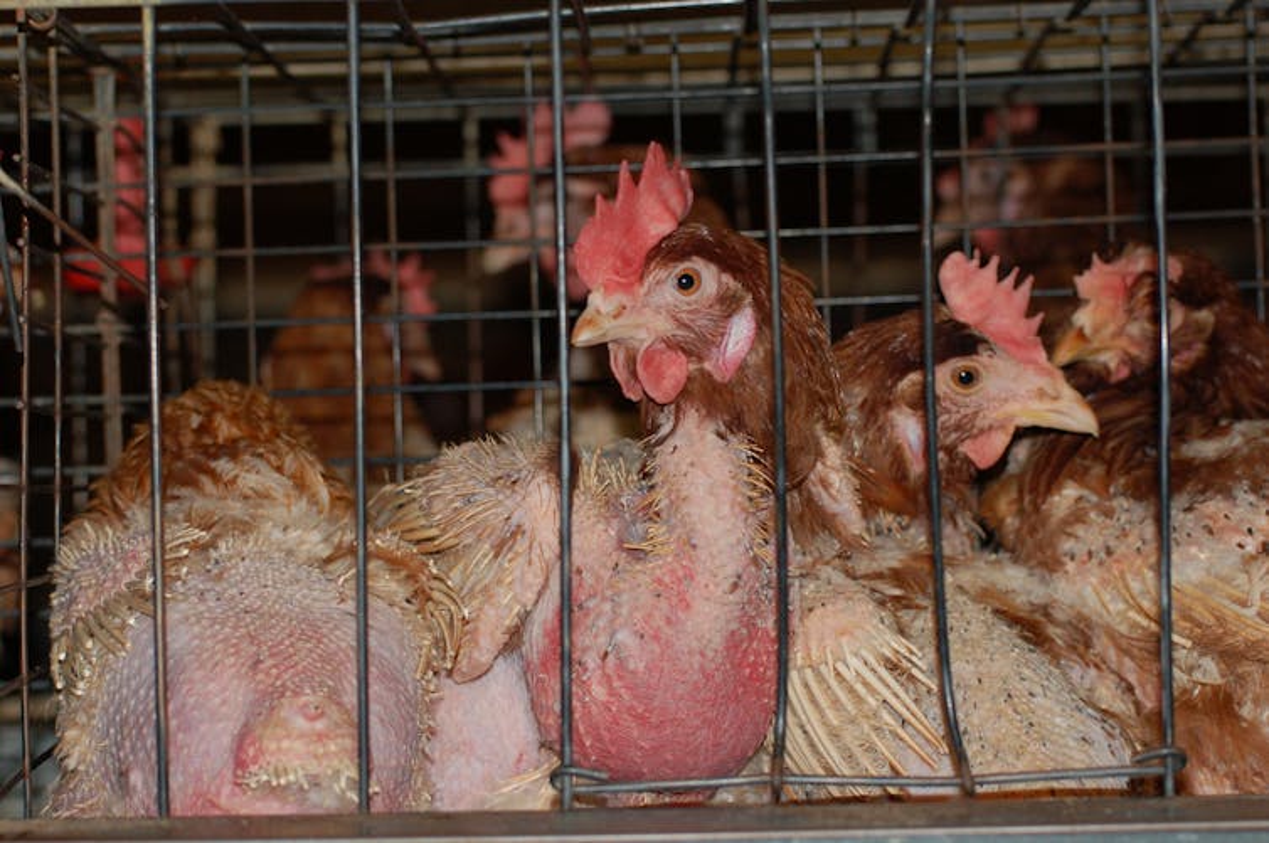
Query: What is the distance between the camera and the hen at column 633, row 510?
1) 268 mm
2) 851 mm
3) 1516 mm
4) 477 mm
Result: 2
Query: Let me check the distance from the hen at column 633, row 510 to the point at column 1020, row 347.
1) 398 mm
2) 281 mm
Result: 2
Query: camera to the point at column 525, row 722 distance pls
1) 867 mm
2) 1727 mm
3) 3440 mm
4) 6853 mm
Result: 1
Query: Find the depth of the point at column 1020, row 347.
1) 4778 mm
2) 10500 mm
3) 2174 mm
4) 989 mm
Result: 4
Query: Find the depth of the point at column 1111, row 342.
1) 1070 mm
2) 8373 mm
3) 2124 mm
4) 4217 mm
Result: 1
